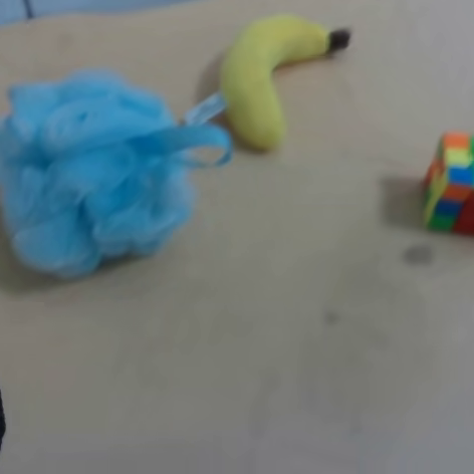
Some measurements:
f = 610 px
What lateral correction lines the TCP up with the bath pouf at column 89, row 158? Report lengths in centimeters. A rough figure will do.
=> 9 centimeters to the left
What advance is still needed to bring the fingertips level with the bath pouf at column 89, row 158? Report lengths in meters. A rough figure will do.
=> ~0.27 meters
